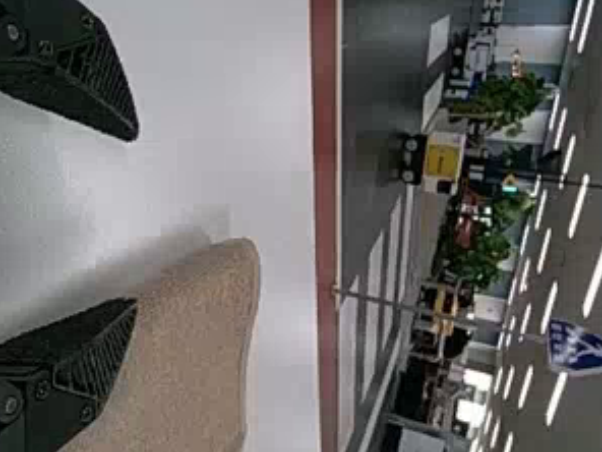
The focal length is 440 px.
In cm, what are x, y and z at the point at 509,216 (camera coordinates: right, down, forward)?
(565.8, -25.3, 1194.4)

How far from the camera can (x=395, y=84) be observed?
4.487 meters

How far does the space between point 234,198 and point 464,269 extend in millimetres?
10353

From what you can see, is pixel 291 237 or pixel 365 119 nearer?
pixel 291 237

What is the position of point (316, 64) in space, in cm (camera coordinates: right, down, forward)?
(8.9, -95.2, 257.1)

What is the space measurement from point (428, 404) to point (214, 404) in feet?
30.215

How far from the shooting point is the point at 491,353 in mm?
10917

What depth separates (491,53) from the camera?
28.251 ft

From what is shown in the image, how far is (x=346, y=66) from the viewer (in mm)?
3046

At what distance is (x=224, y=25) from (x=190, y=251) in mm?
155

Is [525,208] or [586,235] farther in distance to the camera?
[525,208]

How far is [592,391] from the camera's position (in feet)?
16.997

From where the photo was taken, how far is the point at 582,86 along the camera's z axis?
9232 millimetres

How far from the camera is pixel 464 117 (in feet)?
26.386

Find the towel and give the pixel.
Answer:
[194, 351]

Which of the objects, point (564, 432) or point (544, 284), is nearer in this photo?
point (564, 432)

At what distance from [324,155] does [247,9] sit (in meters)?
2.662

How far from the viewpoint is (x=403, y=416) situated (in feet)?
27.938
